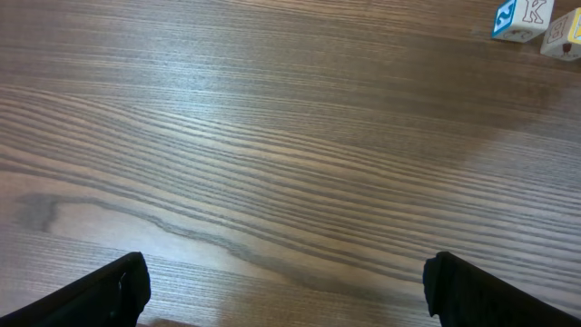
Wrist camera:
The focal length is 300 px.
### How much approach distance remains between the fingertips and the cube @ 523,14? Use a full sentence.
The forward offset of the cube @ 523,14 from the gripper's fingertips along the tool axis is 21.0 centimeters.

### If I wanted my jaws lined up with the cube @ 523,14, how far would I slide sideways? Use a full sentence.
Seen from the wrist camera, the cube @ 523,14 is offset from the fingertips by 19.9 centimeters right.

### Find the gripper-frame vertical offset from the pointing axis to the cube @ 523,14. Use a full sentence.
In the gripper frame, the vertical correction needed to align with the cube @ 523,14 is 7.7 centimeters up.

